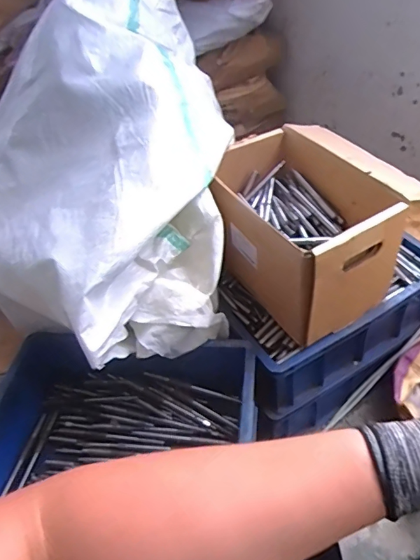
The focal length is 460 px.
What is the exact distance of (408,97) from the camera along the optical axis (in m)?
1.088

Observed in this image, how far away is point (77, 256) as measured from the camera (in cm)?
58.0

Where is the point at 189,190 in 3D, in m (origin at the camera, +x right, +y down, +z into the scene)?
(-0.029, -0.125, 0.635)

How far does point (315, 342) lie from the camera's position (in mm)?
723

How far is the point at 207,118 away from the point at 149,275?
0.282 meters

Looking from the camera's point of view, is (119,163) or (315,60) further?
(315,60)

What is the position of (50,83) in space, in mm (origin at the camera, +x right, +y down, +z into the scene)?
(-251, -311, 713)

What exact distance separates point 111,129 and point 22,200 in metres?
0.186

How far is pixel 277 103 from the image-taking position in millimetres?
1442

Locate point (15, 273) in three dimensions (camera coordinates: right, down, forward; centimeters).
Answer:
(-28.1, -0.9, 66.6)

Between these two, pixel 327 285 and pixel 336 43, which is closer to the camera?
pixel 327 285

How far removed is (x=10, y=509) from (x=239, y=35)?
125.1 centimetres

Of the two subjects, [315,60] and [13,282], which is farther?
[315,60]

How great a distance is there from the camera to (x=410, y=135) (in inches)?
44.86

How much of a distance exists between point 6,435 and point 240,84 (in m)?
1.080

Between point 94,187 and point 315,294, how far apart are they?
1.114ft

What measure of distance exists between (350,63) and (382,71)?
0.356ft

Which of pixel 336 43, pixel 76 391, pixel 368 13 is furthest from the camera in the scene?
pixel 336 43

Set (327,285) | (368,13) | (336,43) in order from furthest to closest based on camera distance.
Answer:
(336,43) → (368,13) → (327,285)

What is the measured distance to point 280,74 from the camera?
1.414 meters

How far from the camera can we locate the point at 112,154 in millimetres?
652

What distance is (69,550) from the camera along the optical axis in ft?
0.940

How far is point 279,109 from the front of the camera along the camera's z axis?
1466 millimetres
